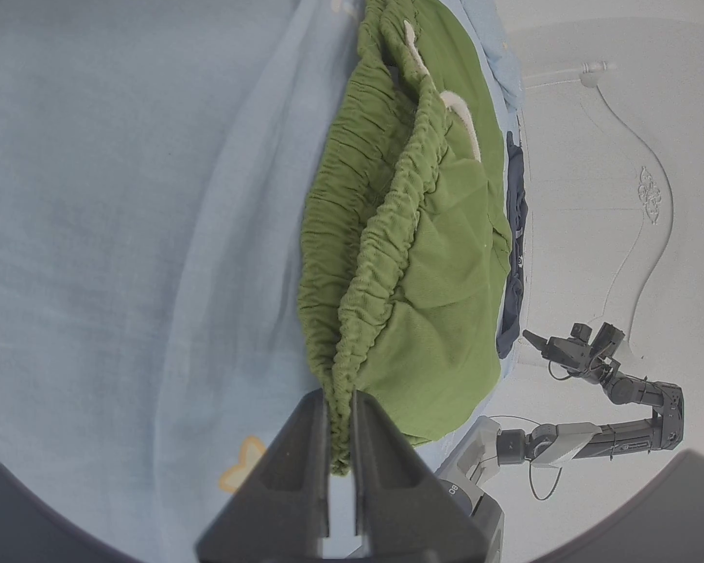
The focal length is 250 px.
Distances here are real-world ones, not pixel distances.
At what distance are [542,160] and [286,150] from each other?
4.131 ft

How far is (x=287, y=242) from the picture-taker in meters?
0.090

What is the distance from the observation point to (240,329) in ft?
0.259

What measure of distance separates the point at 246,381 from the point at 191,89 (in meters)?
0.098

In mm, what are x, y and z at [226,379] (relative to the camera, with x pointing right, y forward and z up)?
(-41, 76, -33)

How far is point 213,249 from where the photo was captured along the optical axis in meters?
0.069

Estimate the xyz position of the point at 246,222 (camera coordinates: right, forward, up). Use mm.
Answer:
(-34, 76, 19)

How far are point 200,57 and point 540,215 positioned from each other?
118.1 centimetres

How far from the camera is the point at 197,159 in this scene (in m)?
0.061

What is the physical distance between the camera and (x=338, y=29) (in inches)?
3.61

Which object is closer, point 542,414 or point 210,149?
point 210,149

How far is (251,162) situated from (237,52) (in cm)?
4.2

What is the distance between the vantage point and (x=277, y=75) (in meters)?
0.073

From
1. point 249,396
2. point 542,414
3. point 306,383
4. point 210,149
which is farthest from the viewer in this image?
point 542,414

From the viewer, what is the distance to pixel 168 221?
0.057 m

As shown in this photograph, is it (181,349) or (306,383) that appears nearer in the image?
(181,349)

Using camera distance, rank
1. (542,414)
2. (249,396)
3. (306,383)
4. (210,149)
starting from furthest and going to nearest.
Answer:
(542,414), (306,383), (249,396), (210,149)

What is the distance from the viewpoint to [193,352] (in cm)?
6.7

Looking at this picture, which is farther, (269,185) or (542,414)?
(542,414)

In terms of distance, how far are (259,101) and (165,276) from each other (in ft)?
0.216

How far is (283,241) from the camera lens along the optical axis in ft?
0.291

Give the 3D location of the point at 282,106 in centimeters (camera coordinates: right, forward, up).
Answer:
(-2.5, 7.8, 6.4)

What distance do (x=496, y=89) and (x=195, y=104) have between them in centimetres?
84.3
